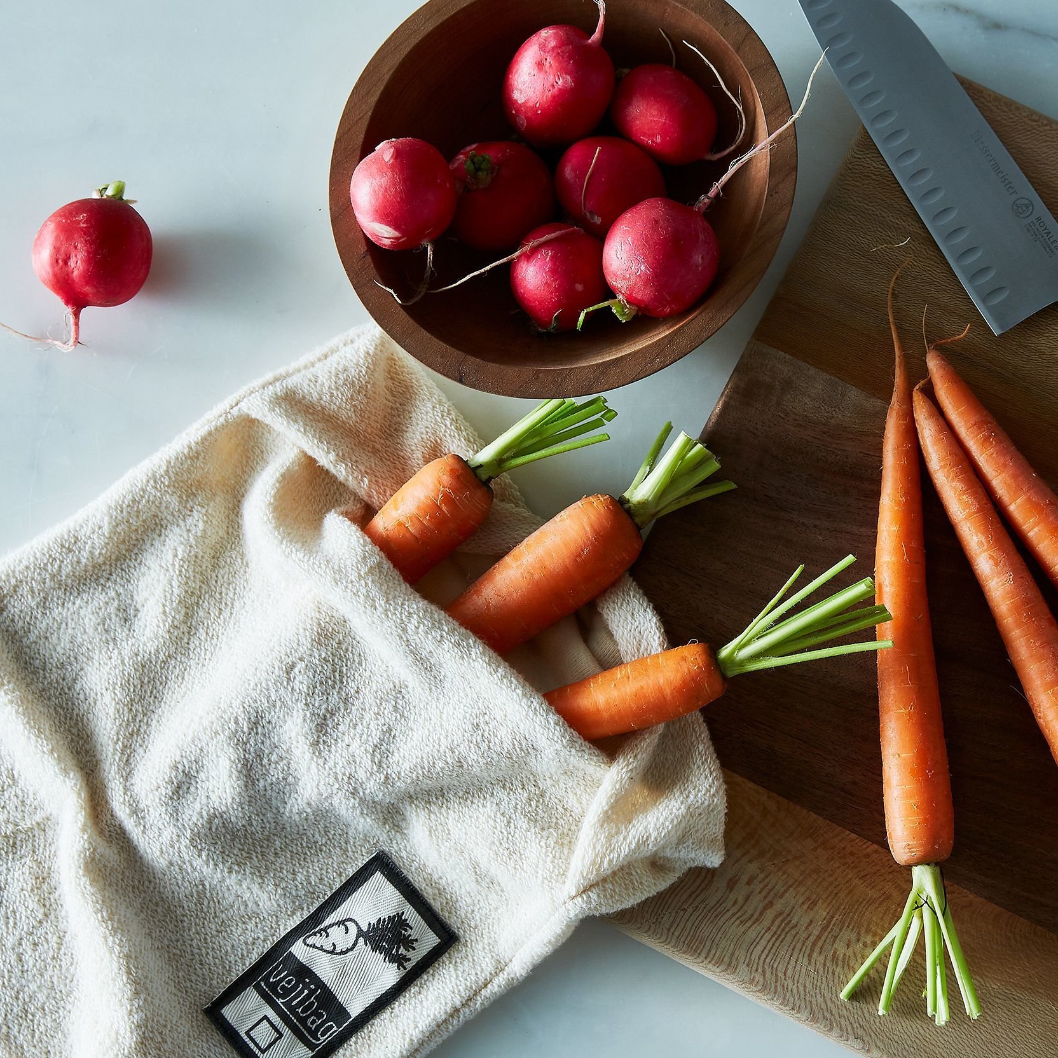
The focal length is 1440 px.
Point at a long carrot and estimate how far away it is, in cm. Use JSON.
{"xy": [912, 721], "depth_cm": 54.7}
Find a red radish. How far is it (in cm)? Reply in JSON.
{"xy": [670, 245], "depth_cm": 51.0}
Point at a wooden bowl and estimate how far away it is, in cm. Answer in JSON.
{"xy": [470, 110], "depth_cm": 56.4}
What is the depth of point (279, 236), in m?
0.604
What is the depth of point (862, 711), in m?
0.568
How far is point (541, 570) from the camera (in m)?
0.546
